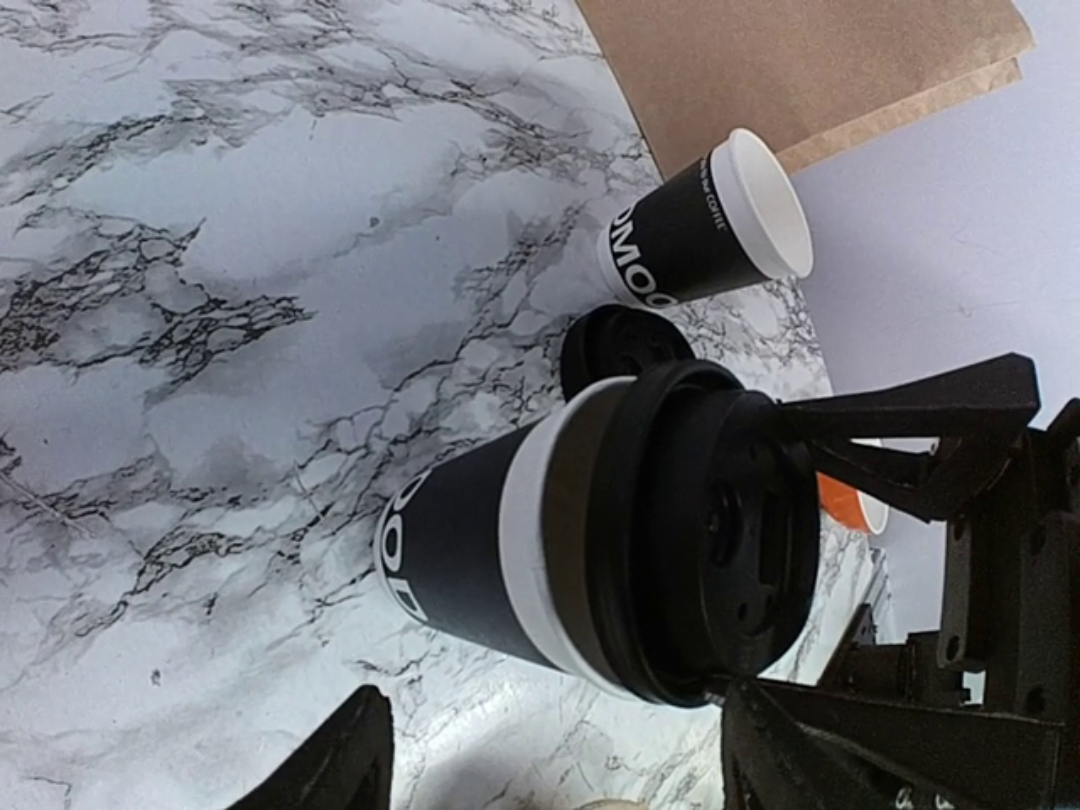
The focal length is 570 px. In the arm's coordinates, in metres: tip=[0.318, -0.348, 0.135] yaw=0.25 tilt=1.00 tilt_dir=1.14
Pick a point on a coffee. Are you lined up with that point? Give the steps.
Coffee: pixel (507, 557)
Going straight down, the gripper lands at: (312, 640)
Error right in the picture ≈ 0.011 m
Error up in the picture ≈ 0.029 m
Picture right, in the arm's axes = (cos(yaw), sin(yaw)) = (cos(0.25), sin(0.25)) = (0.969, 0.247)
Picture up, in the arm's axes = (-sin(yaw), cos(yaw)) = (-0.247, 0.969)
Move = error right × picture right + error up × picture up = 0.011 × (0.969, 0.247) + 0.029 × (-0.247, 0.969) = (0.003, 0.031) m
Goal = tip + move = (0.318, -0.348) + (0.003, 0.031) = (0.321, -0.317) m
Length of the move = √(0.003² + 0.031²) = 0.031 m
Lined up (within 0.02 m)? 0.031 ≥ 0.02, so no
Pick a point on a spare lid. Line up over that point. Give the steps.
Spare lid: pixel (621, 346)
Going straight down, the gripper lands at: (312, 640)
Error right in the picture ≈ 0.140 m
Error up in the picture ≈ 0.140 m
Picture right, in the arm's axes = (cos(yaw), sin(yaw)) = (cos(0.25), sin(0.25)) = (0.969, 0.247)
Picture up, in the arm's axes = (-sin(yaw), cos(yaw)) = (-0.247, 0.969)
Move = error right × picture right + error up × picture up = 0.140 × (0.969, 0.247) + 0.140 × (-0.247, 0.969) = (0.101, 0.170) m
Goal = tip + move = (0.318, -0.348) + (0.101, 0.170) = (0.419, -0.178) m
Length of the move = √(0.101² + 0.170²) = 0.198 m
Lined up before the move (within 0.02 m)? 0.198 ≥ 0.02, so no
